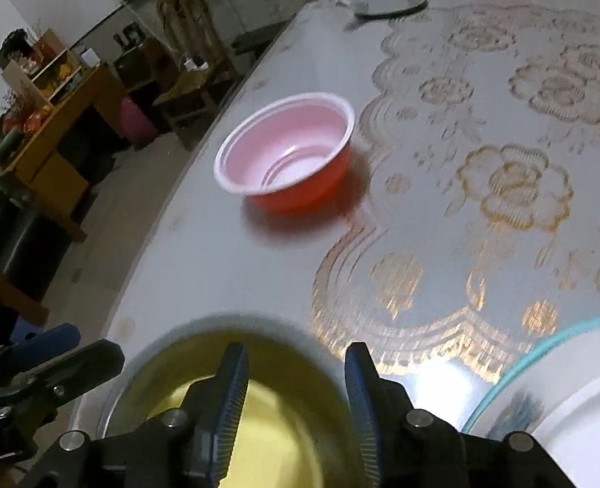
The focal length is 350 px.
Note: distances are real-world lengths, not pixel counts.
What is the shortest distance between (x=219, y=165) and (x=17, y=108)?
2.82 m

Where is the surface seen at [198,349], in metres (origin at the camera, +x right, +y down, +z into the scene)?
(-0.056, 0.058, 0.182)

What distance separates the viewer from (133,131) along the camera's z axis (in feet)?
7.73

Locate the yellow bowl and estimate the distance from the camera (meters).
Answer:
(247,481), 0.167 meters

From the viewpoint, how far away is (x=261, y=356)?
0.551 ft

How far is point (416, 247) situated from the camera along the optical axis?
22.2 centimetres

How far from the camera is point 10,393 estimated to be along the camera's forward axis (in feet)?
0.30

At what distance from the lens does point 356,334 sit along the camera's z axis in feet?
0.67

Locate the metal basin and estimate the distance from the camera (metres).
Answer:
(349, 458), 0.128 metres

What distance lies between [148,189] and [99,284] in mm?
695

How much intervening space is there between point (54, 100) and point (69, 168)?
641mm

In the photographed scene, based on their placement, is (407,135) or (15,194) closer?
(407,135)

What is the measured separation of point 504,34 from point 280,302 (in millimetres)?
433

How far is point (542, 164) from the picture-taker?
21.8 cm

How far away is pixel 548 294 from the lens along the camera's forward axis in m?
0.17

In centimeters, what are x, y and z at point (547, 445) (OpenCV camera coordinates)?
(10.8, 8.5, 10.3)

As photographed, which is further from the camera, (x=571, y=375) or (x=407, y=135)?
(x=407, y=135)

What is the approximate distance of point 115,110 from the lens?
7.836 feet
